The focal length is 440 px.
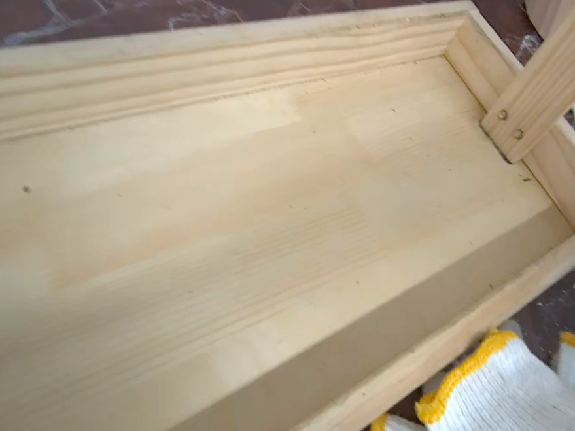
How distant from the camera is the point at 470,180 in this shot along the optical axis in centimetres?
34.7

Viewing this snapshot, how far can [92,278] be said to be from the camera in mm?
248

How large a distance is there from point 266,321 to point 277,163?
0.349 ft

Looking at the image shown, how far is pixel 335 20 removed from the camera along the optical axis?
0.330m

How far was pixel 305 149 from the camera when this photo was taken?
12.72 inches

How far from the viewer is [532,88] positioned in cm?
33.0

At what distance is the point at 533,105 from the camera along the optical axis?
334 mm

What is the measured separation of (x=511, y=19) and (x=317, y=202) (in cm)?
39.1

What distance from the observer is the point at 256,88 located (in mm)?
338

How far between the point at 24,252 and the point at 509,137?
0.354 m

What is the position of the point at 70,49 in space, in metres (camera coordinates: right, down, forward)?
(-0.115, -0.084, 0.262)

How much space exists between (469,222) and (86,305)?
0.848 ft

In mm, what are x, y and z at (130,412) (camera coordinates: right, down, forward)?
(-72, 87, 220)

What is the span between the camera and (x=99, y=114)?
0.294 m

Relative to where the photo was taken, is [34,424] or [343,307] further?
[343,307]

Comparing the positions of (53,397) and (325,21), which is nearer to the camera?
(53,397)

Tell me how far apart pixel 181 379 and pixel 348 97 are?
0.773 feet

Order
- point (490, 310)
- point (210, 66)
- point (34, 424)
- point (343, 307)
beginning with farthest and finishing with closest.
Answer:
point (210, 66)
point (343, 307)
point (490, 310)
point (34, 424)

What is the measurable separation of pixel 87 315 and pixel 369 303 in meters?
0.154

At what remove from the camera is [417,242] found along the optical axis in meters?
0.305

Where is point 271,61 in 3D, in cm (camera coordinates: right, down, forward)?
(-0.9, -10.4, 32.6)

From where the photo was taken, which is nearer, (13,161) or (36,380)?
(36,380)

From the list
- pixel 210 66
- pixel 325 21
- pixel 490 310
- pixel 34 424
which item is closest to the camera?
pixel 34 424
